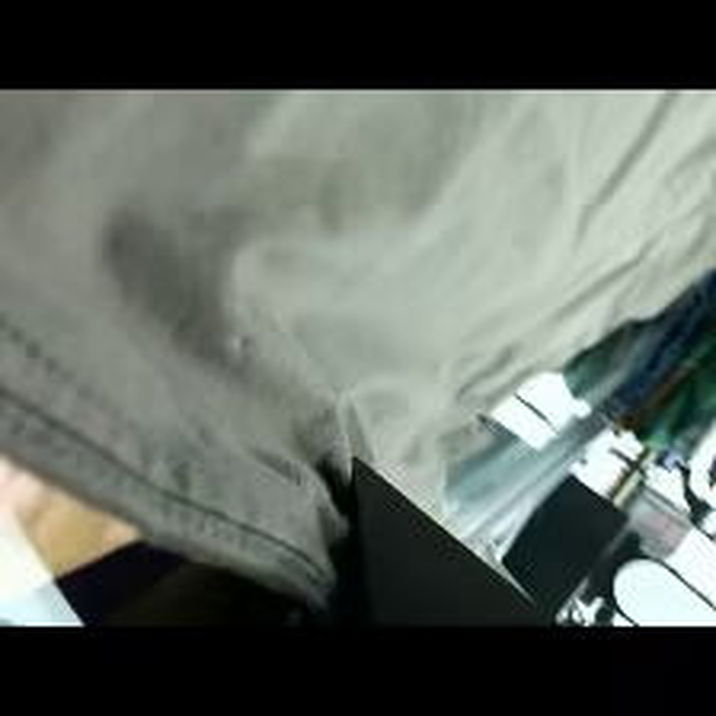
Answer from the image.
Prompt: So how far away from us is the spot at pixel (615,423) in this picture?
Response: about 0.898 m

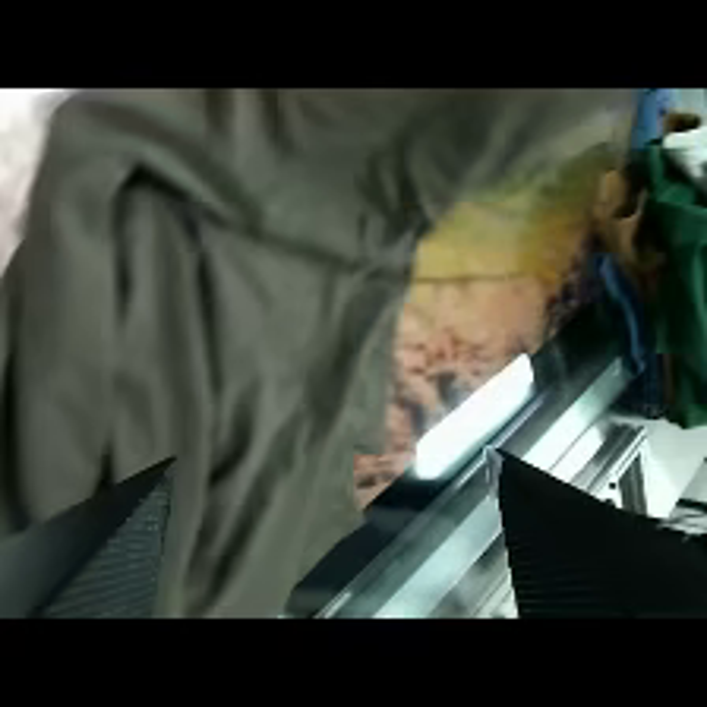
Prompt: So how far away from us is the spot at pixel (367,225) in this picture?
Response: about 0.552 m

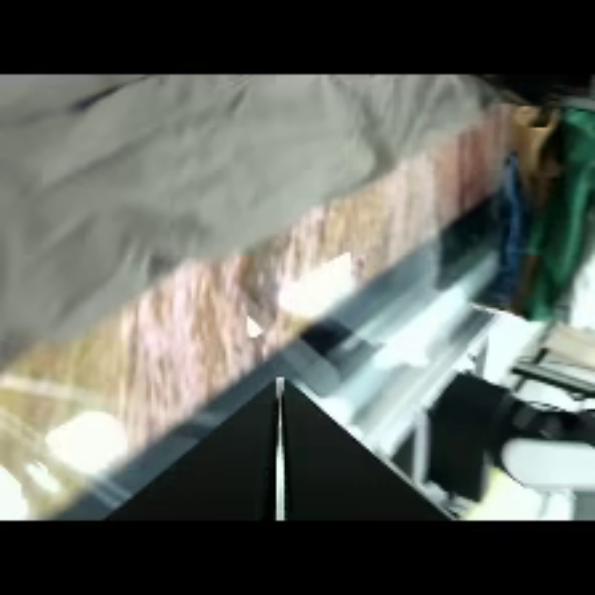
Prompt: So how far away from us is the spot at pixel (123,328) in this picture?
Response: about 0.348 m

